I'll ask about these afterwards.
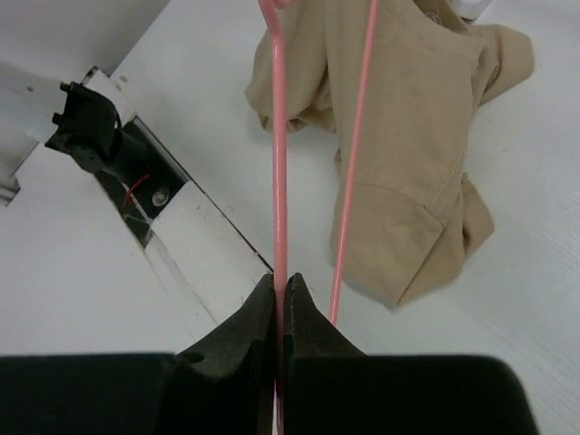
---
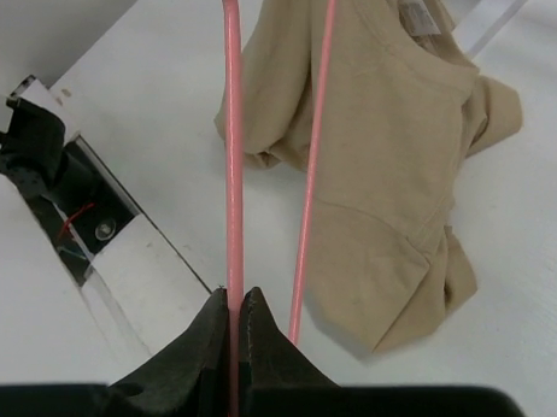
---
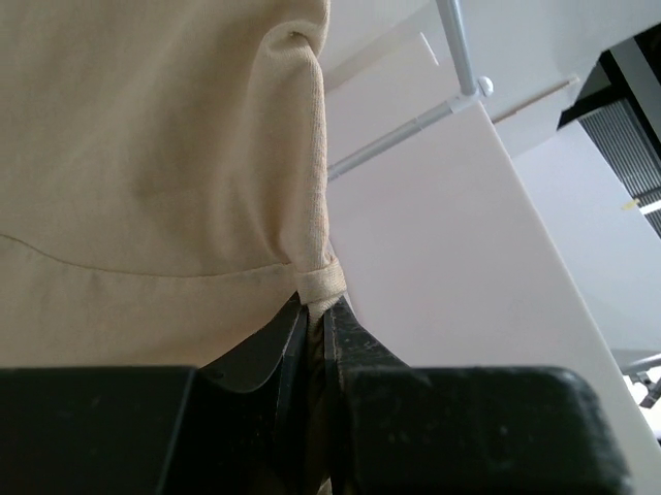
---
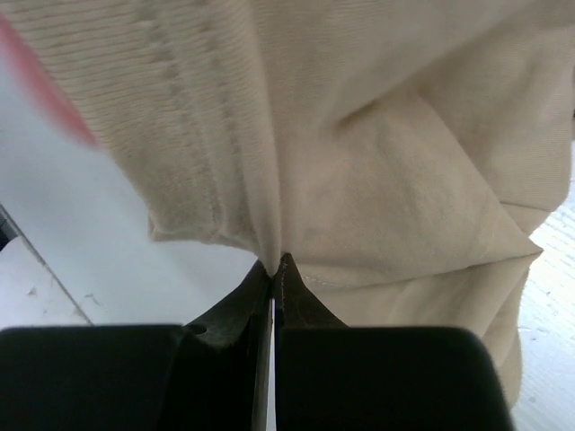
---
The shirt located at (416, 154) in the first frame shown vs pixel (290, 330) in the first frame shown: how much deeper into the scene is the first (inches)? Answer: 9.8
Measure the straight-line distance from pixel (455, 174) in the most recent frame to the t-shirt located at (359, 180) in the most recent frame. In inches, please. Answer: 1.8
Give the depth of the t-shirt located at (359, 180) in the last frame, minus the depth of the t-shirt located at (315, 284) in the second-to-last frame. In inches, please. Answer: 2.2
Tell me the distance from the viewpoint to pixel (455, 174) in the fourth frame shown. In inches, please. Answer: 6.8
